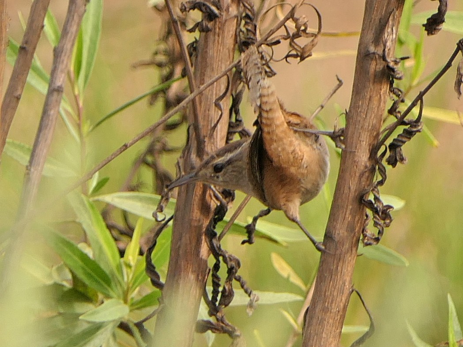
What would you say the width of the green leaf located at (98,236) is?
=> 10 millimetres
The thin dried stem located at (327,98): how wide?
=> 2 millimetres
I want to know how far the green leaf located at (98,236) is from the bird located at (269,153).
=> 91 millimetres
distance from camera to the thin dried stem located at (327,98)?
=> 407 millimetres
